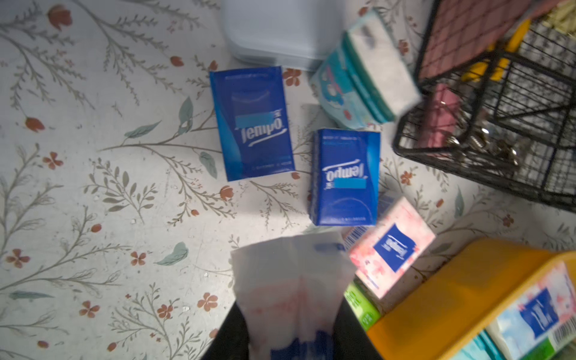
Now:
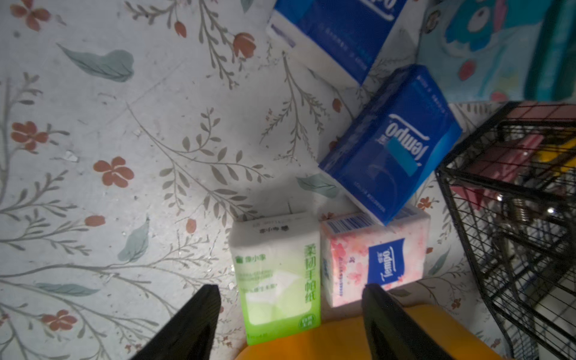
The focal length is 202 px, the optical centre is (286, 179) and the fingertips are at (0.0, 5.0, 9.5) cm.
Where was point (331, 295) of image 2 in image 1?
[373, 291]
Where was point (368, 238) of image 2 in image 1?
[368, 241]
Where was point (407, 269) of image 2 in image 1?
[415, 239]
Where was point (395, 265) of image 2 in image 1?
[403, 243]
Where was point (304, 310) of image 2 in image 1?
[360, 313]
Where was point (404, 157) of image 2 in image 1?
[351, 181]
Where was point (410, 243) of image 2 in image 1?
[402, 222]
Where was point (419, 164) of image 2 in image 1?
[365, 177]
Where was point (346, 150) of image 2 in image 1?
[315, 203]
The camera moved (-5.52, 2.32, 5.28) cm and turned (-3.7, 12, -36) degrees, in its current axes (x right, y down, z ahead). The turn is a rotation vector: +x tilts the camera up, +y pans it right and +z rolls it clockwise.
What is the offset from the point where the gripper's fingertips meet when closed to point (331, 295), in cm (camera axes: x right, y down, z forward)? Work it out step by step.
Match in image 1: (373, 291)
Lens distortion: small
With the camera's turn undone = (373, 291) rotated by (3.7, -12, 36) degrees = (255, 287)
Shift in x = 255 - 331 = -76 px
Pixels from centre = 255 - 286 = -31 px
Depth = (focal length · move right - pixels from centre · move ahead) / shift = (202 · (-5.52) - (-31) · 5.28) / (-76) = (-1115.04 - (-163.68)) / (-76) = -951.36 / (-76) = 12.5 cm
Right of the camera ≈ 2.8 cm
Down from the camera ≈ 6.6 cm
From the fingertips = (right, down, depth) - fingertips = (2.8, 6.6, 12.5) - (0.0, 5.0, 9.5) = (2.8, 1.6, 3.0) cm
Between the fingers? no
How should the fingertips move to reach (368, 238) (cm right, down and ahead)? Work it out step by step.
Match in image 1: (368, 241)
Lens distortion: small
With the camera's turn undone = (368, 241) rotated by (3.7, -12, 36) degrees = (279, 247)
Shift in x = 279 - 368 = -89 px
Pixels from centre = 279 - 286 = -7 px
Depth = (focal length · move right - pixels from centre · move ahead) / shift = (202 · (-5.52) - (-7) · 5.28) / (-89) = (-1115.04 - (-36.96)) / (-89) = -1078.08 / (-89) = 12.1 cm
Right of the camera ≈ 4.9 cm
Down from the camera ≈ 3.3 cm
From the fingertips = (right, down, depth) - fingertips = (4.9, 3.3, 12.1) - (0.0, 5.0, 9.5) = (4.9, -1.7, 2.6) cm
Between the fingers? no
